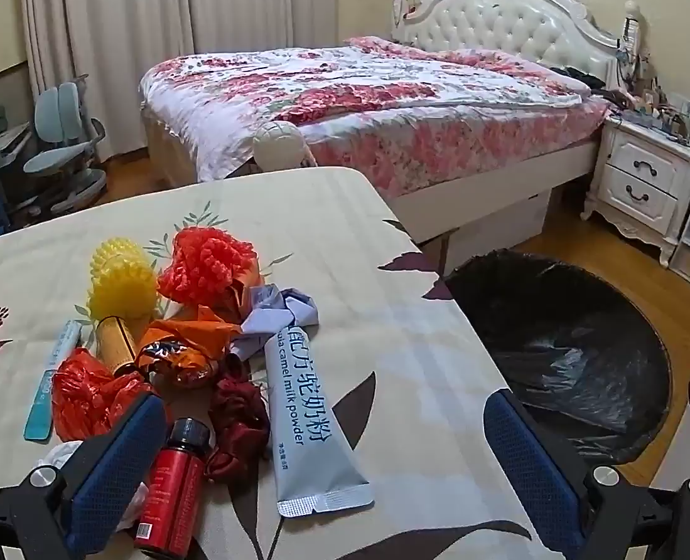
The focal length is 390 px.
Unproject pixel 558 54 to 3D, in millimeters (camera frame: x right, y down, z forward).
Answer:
(1242, -1294, 1707)

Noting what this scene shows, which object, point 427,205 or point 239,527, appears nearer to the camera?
point 239,527

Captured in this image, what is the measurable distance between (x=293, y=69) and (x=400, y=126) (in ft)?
2.49

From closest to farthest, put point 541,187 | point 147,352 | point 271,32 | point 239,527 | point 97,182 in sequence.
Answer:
point 239,527, point 147,352, point 541,187, point 97,182, point 271,32

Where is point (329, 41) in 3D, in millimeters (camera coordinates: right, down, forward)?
(-114, -2092, 2942)

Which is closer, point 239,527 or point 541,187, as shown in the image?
point 239,527

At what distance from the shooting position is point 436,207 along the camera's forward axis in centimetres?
102.4

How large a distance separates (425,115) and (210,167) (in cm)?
50.7

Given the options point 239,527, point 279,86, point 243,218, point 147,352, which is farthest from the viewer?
point 279,86

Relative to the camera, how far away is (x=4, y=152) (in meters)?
1.38

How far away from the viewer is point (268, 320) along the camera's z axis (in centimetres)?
22.7

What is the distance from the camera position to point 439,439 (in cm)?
18.6

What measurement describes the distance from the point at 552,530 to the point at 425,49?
9.959 ft

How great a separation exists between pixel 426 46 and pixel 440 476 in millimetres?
2979

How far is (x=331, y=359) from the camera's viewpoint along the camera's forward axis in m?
0.23

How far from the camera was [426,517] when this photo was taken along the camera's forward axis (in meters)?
0.15

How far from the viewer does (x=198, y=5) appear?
7.132 ft

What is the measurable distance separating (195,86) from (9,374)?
4.147 feet

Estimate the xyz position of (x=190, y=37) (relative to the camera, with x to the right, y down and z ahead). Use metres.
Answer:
(-1.108, -1.792, 2.281)

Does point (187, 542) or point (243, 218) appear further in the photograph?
point (243, 218)

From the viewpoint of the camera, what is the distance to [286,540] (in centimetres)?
14.1

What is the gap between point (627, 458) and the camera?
0.21 metres

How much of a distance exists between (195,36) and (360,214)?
9.260 feet
